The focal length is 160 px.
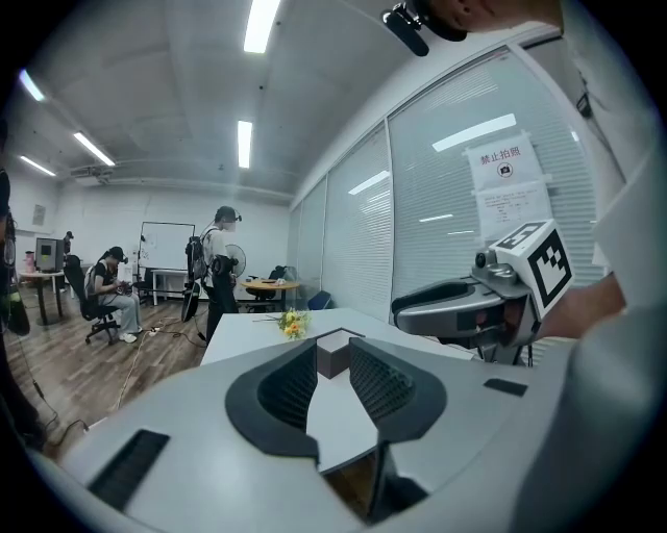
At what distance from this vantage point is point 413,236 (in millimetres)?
903

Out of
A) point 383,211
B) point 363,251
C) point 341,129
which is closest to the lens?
point 383,211

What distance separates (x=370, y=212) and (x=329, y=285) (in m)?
0.953

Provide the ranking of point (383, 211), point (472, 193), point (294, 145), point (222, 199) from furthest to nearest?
point (222, 199)
point (294, 145)
point (383, 211)
point (472, 193)

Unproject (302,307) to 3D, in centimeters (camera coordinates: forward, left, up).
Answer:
(266.6, 50.9, -78.5)

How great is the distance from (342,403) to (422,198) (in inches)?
41.73

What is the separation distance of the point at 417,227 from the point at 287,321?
92.3 centimetres

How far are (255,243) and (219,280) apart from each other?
117.37 inches

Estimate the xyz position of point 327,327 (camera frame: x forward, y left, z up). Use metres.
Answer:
(0.903, 0.025, -0.388)

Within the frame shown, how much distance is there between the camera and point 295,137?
279.6cm

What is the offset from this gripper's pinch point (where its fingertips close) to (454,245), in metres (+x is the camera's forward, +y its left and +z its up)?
(0.563, -0.611, 0.143)

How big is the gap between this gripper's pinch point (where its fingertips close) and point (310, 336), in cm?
73.5

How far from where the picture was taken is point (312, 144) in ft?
9.283

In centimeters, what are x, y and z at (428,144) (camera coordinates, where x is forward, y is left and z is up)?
(76.0, -61.2, 75.2)

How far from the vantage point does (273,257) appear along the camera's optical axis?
13.071 feet

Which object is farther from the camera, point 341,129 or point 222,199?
point 222,199

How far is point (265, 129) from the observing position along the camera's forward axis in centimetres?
250.8

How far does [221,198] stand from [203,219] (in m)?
0.698

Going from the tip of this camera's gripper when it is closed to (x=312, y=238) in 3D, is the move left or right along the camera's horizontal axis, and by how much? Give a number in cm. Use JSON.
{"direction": "left", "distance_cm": 31.5}

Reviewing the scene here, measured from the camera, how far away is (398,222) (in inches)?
39.32

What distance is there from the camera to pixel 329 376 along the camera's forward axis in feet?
1.475

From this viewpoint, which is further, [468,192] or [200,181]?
[200,181]

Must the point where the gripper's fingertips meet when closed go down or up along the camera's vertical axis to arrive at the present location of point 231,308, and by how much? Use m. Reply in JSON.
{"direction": "down", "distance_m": 0.339}

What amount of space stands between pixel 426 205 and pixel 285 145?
357.2cm

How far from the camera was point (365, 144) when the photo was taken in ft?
4.395

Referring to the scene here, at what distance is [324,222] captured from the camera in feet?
6.717
